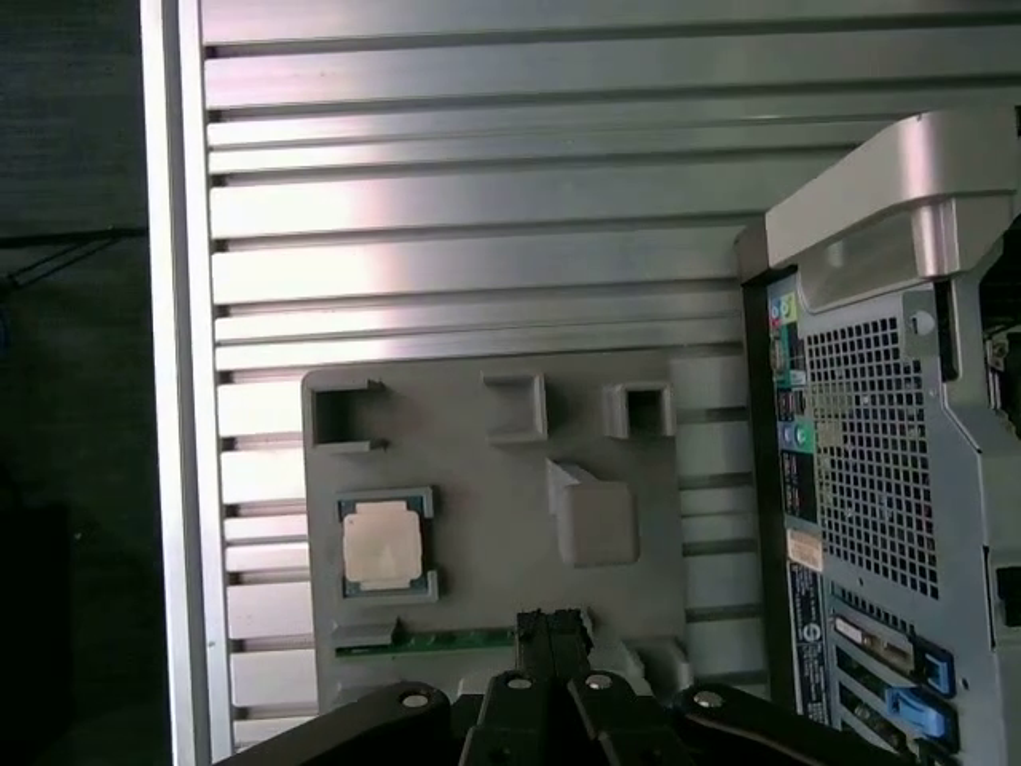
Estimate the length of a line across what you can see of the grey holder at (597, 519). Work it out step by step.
Real span ≈ 3.0 cm
Edge pixels: (553, 515), (634, 508)
Apparent span = sqrt((634 - 553)^2 + (515 - 508)^2) = 81 px
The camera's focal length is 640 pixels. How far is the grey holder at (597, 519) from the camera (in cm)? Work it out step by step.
Depth = focal length * real span / apparent span = 640 * 3.0 / 81 = 23.7 cm
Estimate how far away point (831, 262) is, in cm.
29.8
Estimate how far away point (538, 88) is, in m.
0.387
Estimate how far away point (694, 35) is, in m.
0.390
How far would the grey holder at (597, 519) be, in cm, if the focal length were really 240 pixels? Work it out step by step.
Depth = focal length * real span / apparent span = 240 * 3.0 / 81 = 8.9 cm
